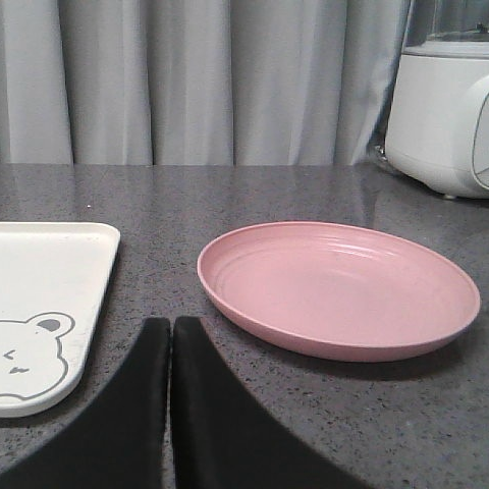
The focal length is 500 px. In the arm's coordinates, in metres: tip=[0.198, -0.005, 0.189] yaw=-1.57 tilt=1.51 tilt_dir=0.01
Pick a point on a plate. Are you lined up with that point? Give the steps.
Plate: pixel (336, 286)
Spot straight below the gripper: below the image
Gap right in the image ≈ 0.128 m
Gap up in the image ≈ 0.247 m
Image right, in the arm's axes = (cos(yaw), sin(yaw)) = (cos(-1.57), sin(-1.57)) = (0.001, -1.000)
Image up, in the arm's axes = (-sin(yaw), cos(yaw)) = (1.000, 0.001)
Move = gap right · image right + gap up · image up = 0.128 · (0.001, -1.000) + 0.247 · (1.000, 0.001) = (0.247, -0.128) m
Goal = tip + move = (0.198, -0.005) + (0.247, -0.128) = (0.445, -0.133) m
Length of the move = √(0.247² + (-0.128)²) = 0.278 m
Lined up (within 0.02 m)? 0.278 ≥ 0.02, so no
